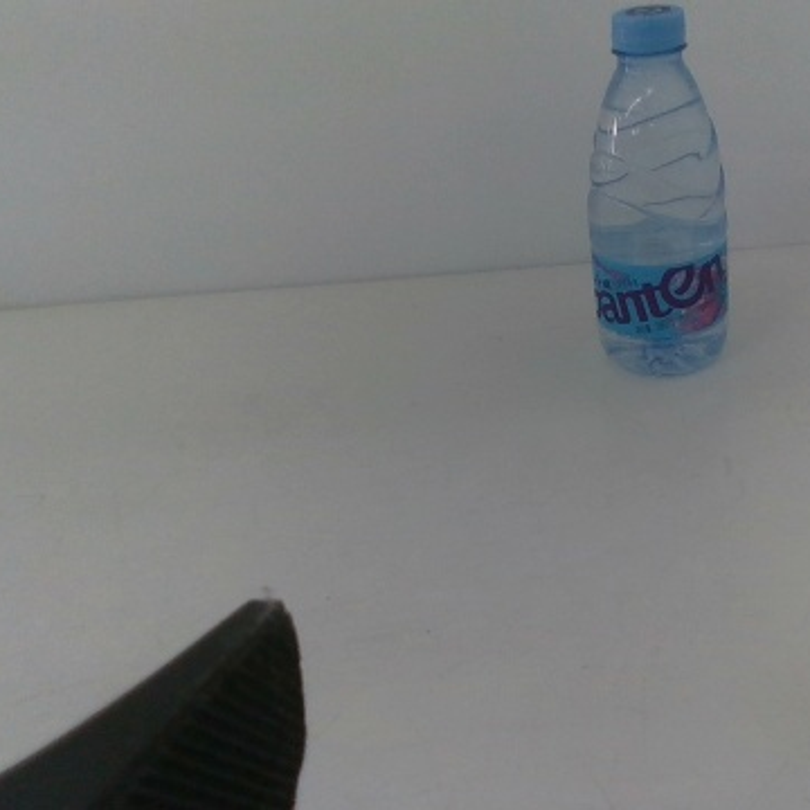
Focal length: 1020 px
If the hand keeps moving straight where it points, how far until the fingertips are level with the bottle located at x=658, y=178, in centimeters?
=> 35.3 cm
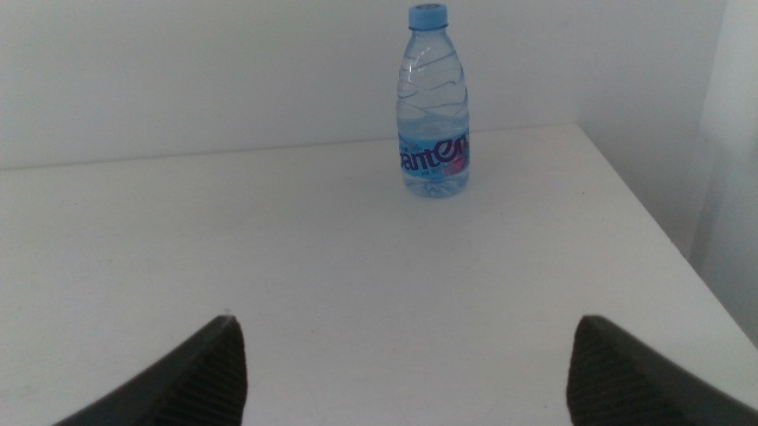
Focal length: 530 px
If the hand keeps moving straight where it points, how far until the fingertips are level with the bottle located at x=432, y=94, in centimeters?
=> 35.4 cm
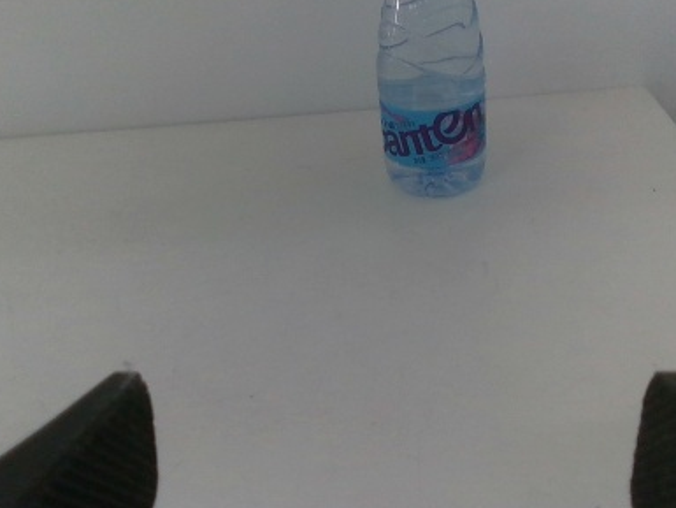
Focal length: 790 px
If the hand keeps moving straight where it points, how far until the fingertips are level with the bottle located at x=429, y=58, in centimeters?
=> 35.4 cm
